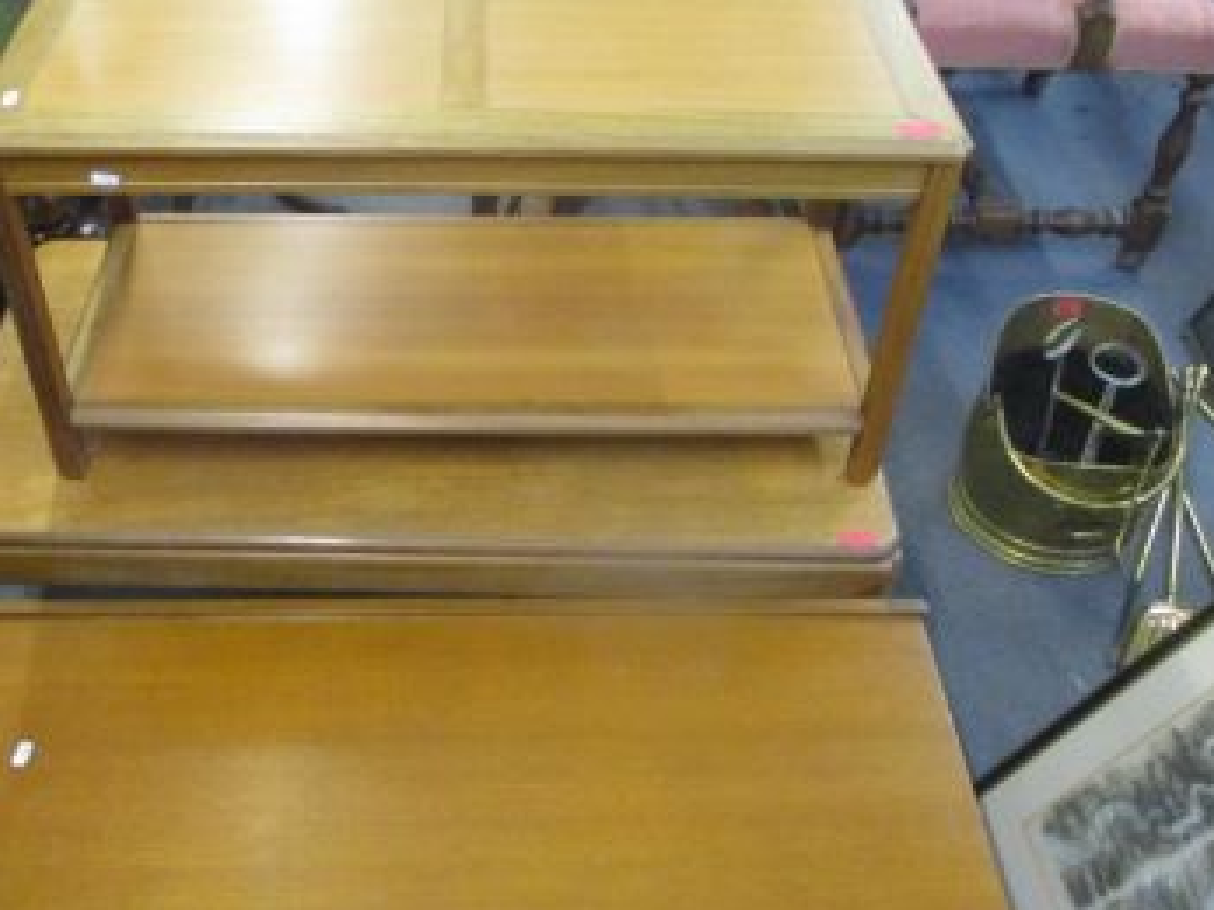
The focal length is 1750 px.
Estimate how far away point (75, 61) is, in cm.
158.9
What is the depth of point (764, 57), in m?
1.598
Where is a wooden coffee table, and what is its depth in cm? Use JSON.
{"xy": [421, 831], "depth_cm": 156.0}
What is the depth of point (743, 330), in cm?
187.7
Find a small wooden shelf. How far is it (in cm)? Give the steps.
Position in the image: (463, 330)
Opposite edges: (85, 323), (848, 323)
Span in the image = 848 - 85 = 763 px
Physical span ≈ 81.4 cm
Depth = focal length · physical span / span in the image = 1750 · 81.4 / 763 = 186.7 cm
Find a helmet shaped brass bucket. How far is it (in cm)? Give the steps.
Position in the image: (1061, 435)
Opposite edges: (1026, 565), (1107, 302)
Span in the image = √((1107 - 1026)² + (565 - 302)²) = 275 px
Physical span ≈ 34.4 cm
Depth = focal length · physical span / span in the image = 1750 · 34.4 / 275 = 218.9 cm
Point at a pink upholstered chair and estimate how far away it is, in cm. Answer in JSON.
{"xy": [1058, 29], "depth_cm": 231.6}
